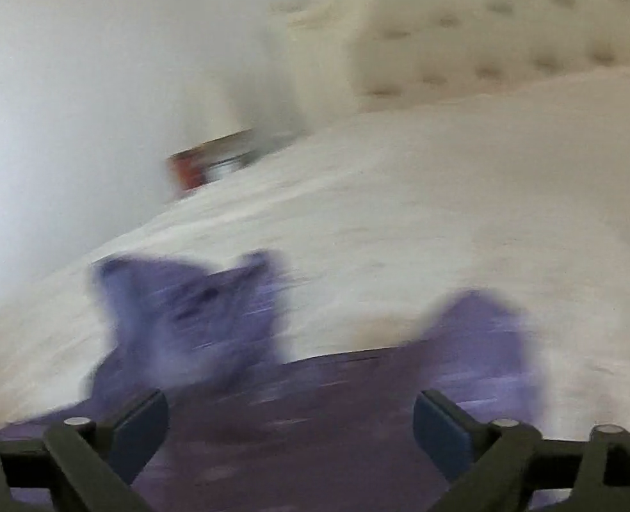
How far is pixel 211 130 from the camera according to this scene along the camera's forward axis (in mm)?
1565

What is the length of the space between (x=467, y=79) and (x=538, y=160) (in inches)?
22.63

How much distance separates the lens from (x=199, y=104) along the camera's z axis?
1583mm

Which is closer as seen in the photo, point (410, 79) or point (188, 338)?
point (188, 338)

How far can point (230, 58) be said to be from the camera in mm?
1563

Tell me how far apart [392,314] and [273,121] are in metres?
1.333

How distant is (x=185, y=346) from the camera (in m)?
0.354

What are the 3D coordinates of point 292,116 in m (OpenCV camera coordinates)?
(-0.072, -0.458, 1.516)

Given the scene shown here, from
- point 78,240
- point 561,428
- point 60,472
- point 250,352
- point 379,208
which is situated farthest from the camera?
point 78,240

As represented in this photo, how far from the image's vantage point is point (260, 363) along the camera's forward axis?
12.75 inches

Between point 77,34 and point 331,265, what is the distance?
1.453m

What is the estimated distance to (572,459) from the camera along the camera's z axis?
7.7 centimetres

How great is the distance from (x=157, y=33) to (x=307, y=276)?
1479 millimetres

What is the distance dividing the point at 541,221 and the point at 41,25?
1621 mm

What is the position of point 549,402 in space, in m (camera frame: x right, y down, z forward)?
(0.125, 0.075, 0.222)

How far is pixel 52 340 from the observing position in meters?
0.499

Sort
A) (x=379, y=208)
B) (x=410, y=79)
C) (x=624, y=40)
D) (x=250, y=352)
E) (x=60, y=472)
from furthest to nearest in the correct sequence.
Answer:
(x=410, y=79), (x=624, y=40), (x=379, y=208), (x=250, y=352), (x=60, y=472)

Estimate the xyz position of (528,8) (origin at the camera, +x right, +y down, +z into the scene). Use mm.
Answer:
(471, -554, 878)

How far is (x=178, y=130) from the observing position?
5.347ft

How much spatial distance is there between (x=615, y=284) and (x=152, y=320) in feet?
1.158

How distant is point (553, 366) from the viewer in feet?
0.806

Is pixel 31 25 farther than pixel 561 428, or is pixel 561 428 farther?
pixel 31 25
